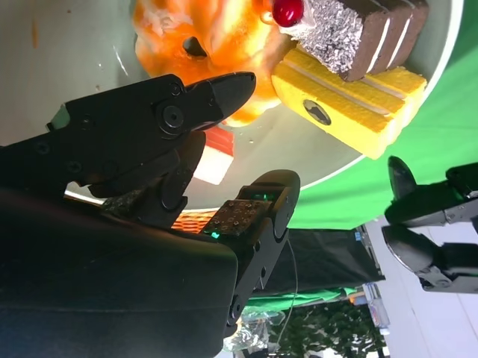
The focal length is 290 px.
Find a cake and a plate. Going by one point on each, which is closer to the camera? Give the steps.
Cake: pixel (366, 112), depth ≈ 12.7 cm
Plate: pixel (67, 50), depth ≈ 15.7 cm
Depths: 12.7 < 15.7
Closer: cake
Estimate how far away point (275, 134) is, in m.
0.22
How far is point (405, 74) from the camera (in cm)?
12.8
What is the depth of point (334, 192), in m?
0.47
